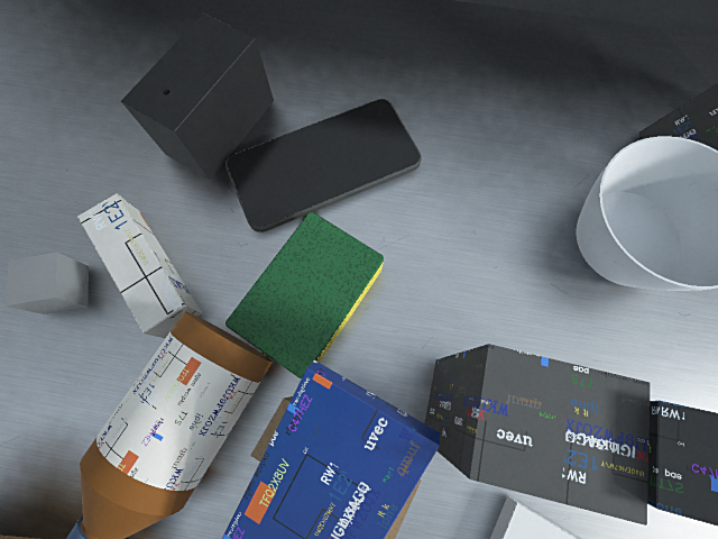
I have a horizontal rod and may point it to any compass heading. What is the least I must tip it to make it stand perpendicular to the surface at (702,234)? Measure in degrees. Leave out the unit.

18

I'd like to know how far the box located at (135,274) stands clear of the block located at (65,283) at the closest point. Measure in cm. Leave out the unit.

2.2

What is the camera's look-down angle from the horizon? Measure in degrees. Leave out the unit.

74

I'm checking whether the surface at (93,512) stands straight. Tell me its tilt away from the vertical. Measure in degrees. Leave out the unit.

54

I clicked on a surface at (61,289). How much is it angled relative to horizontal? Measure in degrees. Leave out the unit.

89

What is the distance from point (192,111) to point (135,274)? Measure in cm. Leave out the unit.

12.2

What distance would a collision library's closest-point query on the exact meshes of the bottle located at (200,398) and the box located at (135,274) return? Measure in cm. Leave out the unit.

0.7

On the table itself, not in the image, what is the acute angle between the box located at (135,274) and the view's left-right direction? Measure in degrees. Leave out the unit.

54

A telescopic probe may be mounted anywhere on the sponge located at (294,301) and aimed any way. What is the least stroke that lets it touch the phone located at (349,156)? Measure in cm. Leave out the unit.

1.3

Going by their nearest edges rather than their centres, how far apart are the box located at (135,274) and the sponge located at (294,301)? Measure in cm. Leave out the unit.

3.0

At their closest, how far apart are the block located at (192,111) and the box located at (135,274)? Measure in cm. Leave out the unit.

5.3

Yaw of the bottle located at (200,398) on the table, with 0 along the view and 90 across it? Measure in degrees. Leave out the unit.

29

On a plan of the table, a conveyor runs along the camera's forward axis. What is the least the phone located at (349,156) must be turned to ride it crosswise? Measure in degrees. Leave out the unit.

25

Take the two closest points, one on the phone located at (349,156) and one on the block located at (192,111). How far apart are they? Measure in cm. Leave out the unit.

0.4

